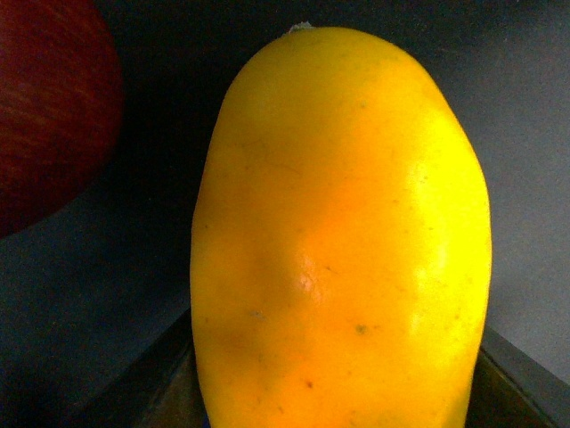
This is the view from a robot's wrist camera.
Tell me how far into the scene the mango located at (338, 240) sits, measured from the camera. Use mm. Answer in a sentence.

The depth of the mango located at (338, 240) is 60 mm.

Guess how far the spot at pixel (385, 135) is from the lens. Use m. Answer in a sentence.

The z-distance from the camera to the spot at pixel (385, 135) is 0.060 m.

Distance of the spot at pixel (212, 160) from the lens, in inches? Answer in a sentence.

The depth of the spot at pixel (212, 160) is 2.8 in.

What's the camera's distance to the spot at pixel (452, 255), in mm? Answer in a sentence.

The camera sees the spot at pixel (452, 255) at a depth of 62 mm.

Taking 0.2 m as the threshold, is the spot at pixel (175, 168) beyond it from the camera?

No.

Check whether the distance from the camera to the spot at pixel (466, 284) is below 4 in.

Yes.

